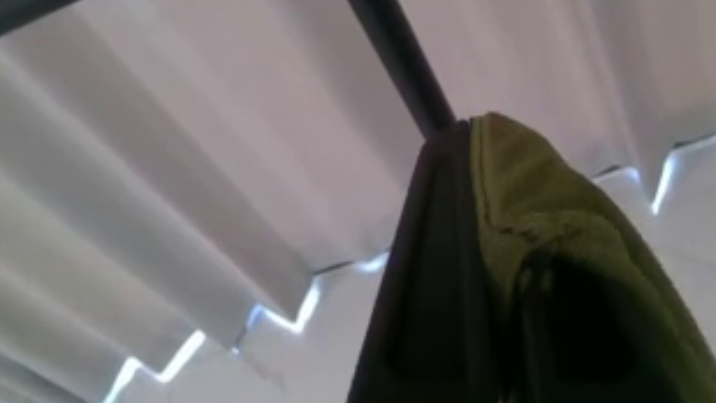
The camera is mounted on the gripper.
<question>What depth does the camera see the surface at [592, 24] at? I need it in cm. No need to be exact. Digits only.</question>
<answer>113</answer>
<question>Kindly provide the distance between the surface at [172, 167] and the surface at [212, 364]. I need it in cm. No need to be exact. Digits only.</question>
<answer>53</answer>
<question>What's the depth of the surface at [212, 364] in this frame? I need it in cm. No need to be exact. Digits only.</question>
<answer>167</answer>
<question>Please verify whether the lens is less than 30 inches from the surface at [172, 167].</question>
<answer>no</answer>
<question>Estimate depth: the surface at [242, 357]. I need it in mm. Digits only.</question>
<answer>1645</answer>
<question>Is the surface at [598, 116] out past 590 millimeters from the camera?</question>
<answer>yes</answer>
